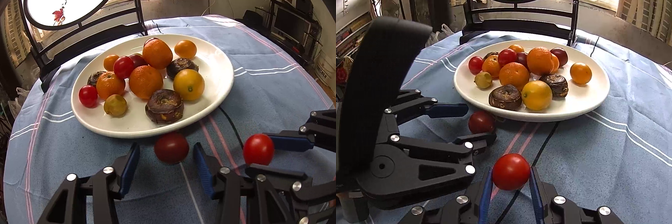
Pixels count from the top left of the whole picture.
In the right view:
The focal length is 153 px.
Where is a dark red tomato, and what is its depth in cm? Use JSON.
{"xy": [481, 122], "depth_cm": 16.8}
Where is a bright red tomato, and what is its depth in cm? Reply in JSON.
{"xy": [511, 171], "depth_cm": 10.7}
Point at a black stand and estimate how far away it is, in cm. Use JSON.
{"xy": [518, 25], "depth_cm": 36.8}
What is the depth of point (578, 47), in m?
0.362
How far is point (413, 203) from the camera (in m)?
0.074
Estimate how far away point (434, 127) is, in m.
0.194
